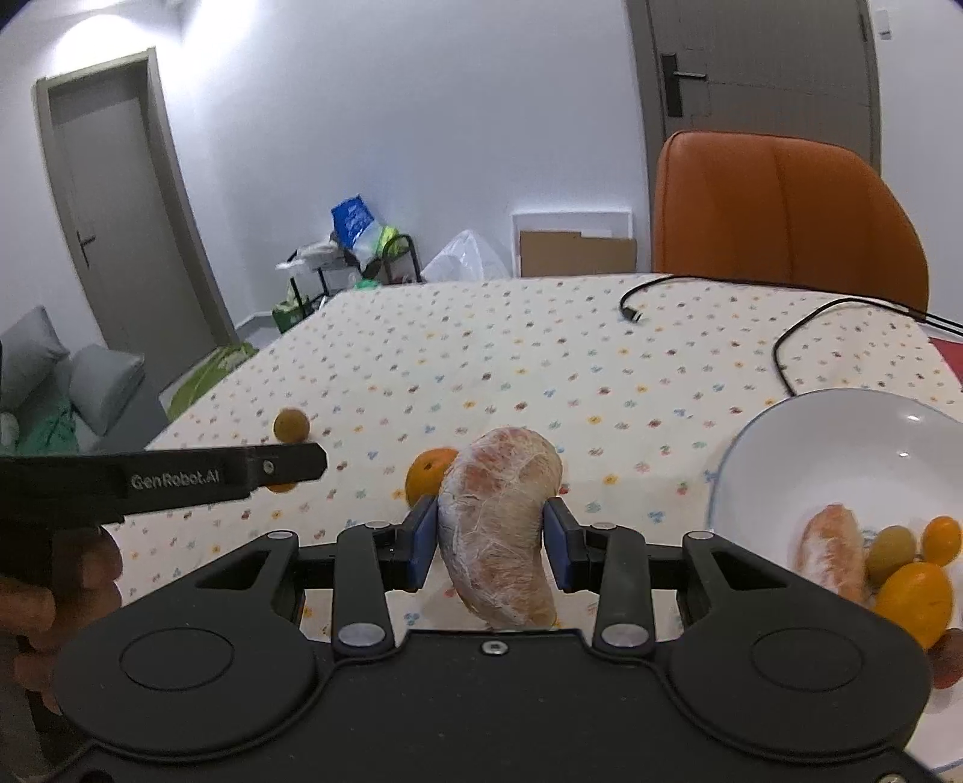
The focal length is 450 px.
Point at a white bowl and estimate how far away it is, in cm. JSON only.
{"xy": [783, 458], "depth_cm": 18.7}
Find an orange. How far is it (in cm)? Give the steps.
Position in the image: (425, 476)
Endpoints: (410, 506), (440, 447)
Size in the image = √((440 − 410)² + (506 − 447)²) = 66 px
Actual size ≈ 3.3 cm
Distance = focal length × actual size ÷ size in the image = 450 × 3.3 ÷ 66 = 22.5 cm
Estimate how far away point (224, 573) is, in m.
0.07
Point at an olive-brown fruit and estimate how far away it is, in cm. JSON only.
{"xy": [291, 425], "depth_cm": 29.7}
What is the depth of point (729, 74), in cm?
102.7
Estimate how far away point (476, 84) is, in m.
1.36
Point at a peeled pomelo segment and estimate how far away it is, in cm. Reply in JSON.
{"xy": [500, 530], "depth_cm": 12.1}
